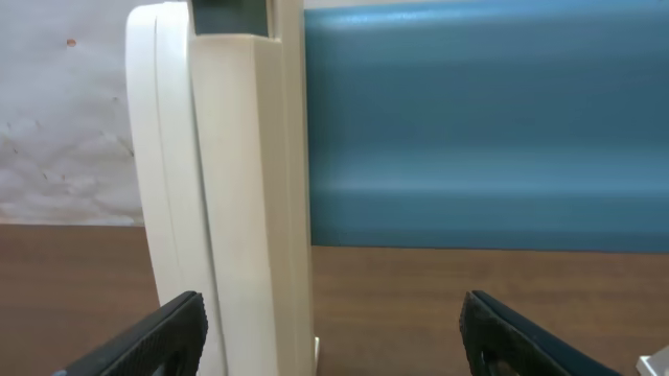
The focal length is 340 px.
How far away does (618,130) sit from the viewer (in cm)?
10.2

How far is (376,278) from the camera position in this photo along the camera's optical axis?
0.383 m

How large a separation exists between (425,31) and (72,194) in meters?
0.570

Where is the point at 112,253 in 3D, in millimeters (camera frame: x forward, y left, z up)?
(451, 292, -84)

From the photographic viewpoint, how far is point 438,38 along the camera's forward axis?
9.7 cm

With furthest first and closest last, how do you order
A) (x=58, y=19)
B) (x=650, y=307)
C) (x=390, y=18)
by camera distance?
(x=58, y=19)
(x=650, y=307)
(x=390, y=18)

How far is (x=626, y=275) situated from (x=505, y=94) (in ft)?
1.276

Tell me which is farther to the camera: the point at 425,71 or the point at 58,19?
the point at 58,19

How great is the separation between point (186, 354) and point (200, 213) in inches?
1.61

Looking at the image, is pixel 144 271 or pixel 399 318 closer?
pixel 399 318

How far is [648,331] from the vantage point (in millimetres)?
305

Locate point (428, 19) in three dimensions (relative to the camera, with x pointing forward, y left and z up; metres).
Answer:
(0.095, -0.027, 0.048)

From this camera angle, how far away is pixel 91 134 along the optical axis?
44.5 centimetres

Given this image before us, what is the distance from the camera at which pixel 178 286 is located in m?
0.118

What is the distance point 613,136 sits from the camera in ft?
0.336

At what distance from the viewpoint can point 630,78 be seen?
0.096 m

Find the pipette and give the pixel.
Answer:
(235, 188)

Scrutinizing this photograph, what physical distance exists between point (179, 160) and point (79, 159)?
469 millimetres
